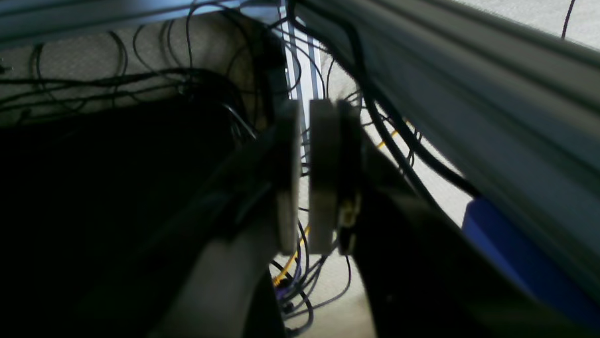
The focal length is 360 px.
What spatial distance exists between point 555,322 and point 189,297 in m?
0.055

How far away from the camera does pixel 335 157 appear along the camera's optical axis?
0.097 metres

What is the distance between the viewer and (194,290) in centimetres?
6.2

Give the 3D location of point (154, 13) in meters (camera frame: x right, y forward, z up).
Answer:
(-0.179, 0.440, 0.192)

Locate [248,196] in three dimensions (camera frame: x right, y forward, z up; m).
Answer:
(-0.011, 0.081, -0.006)

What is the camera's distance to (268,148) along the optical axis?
0.096m

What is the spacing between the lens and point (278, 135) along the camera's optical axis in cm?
10.0

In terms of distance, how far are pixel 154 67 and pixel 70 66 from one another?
0.330 ft

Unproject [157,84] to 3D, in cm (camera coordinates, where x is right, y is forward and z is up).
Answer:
(-19.6, 49.8, 11.8)

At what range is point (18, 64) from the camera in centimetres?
44.3

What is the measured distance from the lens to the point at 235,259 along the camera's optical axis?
0.078m

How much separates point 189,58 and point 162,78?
0.152 feet

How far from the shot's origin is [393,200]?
7.7 cm

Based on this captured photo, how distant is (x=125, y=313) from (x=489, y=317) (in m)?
0.053

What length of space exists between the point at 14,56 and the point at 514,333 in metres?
0.563

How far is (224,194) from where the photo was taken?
80 millimetres

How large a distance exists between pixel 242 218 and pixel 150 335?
0.030m

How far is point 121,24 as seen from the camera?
438mm
